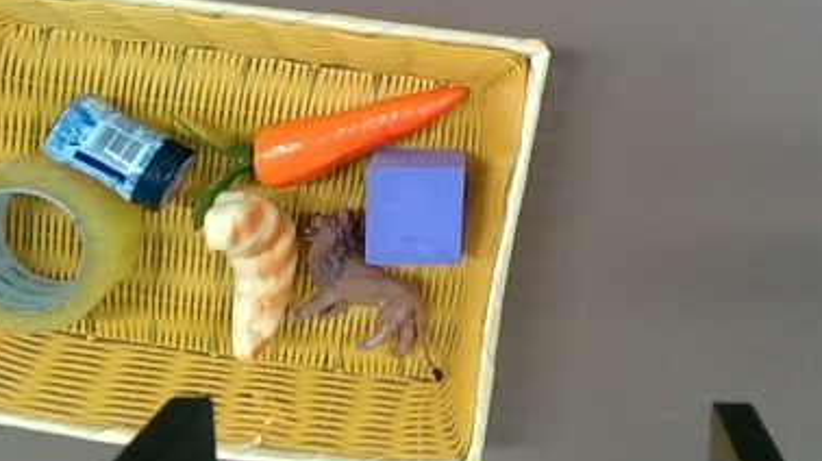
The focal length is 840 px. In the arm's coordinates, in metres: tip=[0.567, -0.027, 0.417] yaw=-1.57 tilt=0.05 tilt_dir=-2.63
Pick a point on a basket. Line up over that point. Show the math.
Basket: pixel (218, 38)
Where the gripper would land: (491, 110)
Offset right in the image ≈ -0.171 m
Offset up in the image ≈ 0.051 m
Image right, in the arm's axes = (cos(yaw), sin(yaw)) = (cos(-1.57), sin(-1.57)) = (0.001, -1.000)
Image up, in the arm's axes = (-sin(yaw), cos(yaw)) = (1.000, 0.001)
Move = offset right · image right + offset up · image up = -0.171 · (0.001, -1.000) + 0.051 · (1.000, 0.001) = (0.051, 0.171) m
New position = tip + move = (0.567, -0.027) + (0.051, 0.171) = (0.618, 0.144) m
Distance to move = √(0.051² + 0.171²) = 0.178 m
Lined up before the move (within 0.02 m)? 0.178 ≥ 0.02, so no
